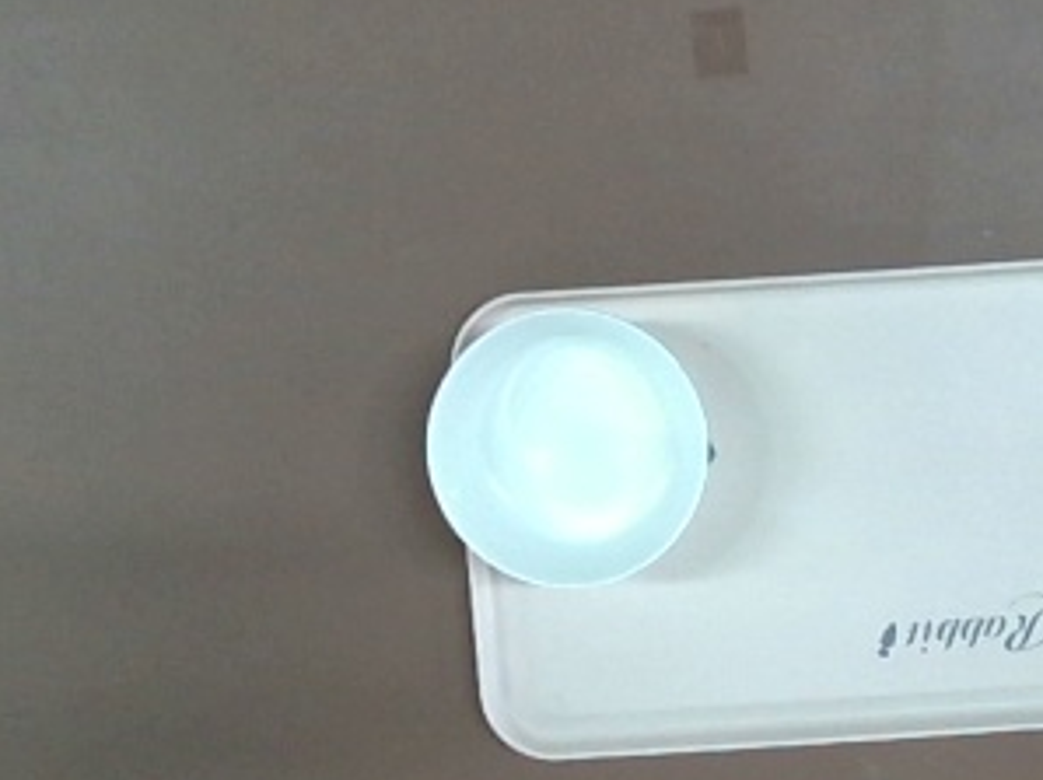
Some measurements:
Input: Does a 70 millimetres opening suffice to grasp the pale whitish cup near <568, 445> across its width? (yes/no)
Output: no
